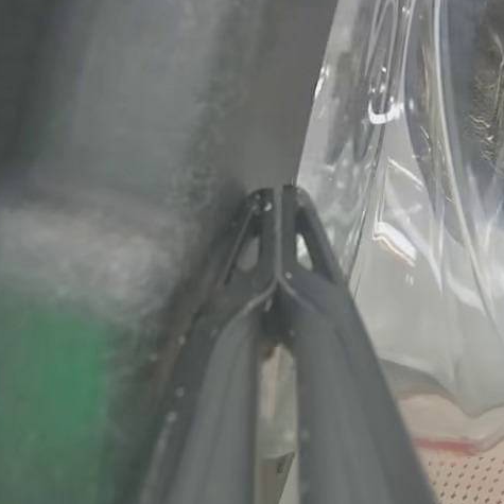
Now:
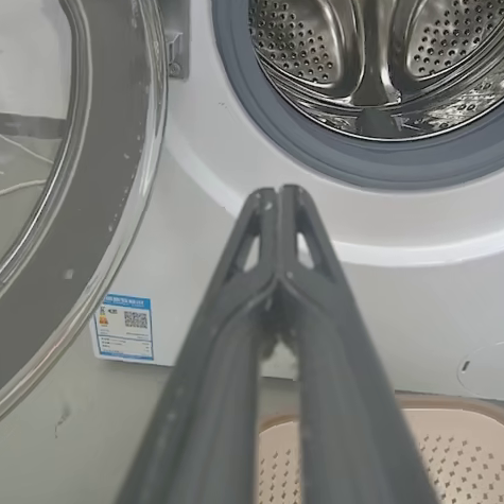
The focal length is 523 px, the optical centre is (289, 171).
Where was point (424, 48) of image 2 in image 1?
out of view
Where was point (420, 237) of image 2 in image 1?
out of view
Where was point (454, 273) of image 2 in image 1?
out of view
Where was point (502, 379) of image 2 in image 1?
out of view
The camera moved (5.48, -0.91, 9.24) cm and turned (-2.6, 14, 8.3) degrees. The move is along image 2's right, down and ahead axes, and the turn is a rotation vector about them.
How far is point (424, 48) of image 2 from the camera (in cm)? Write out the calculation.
Same point in image 1: out of view, so can't triangulate
Depth ≈ 79.0 cm
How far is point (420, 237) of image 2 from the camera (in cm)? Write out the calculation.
Same point in image 1: out of view, so can't triangulate
Depth ≈ 54.1 cm
